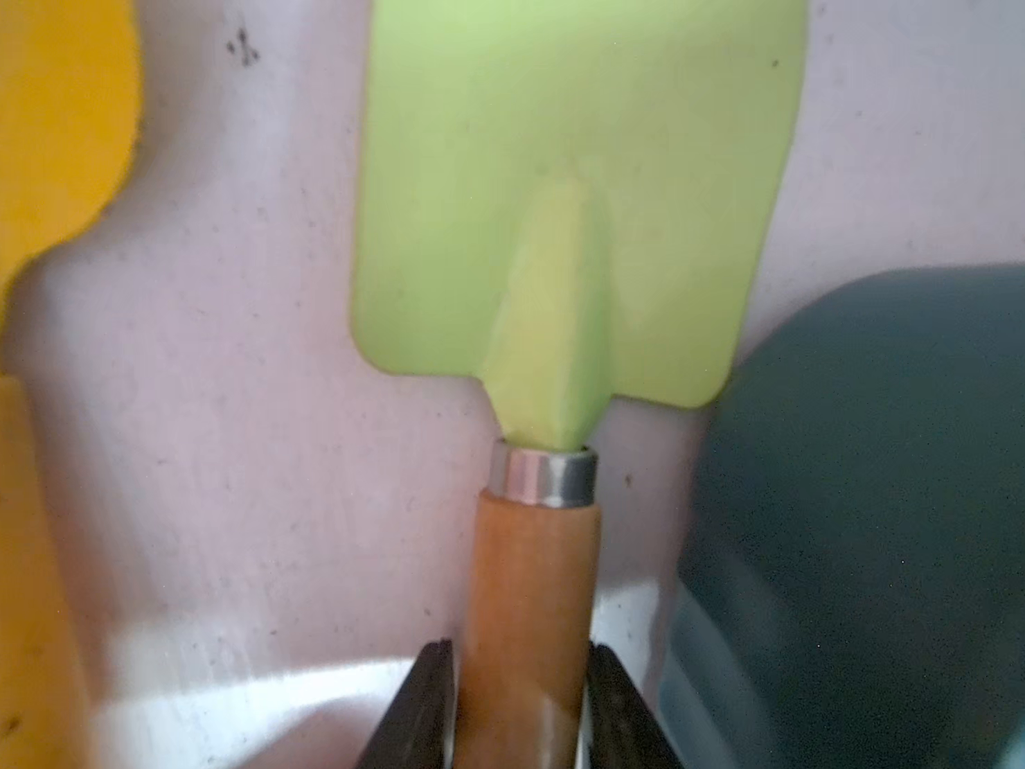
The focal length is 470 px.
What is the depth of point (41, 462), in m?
0.07
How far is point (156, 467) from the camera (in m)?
0.08
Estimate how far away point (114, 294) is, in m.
0.07
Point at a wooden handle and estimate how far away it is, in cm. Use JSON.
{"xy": [536, 546], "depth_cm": 7.4}
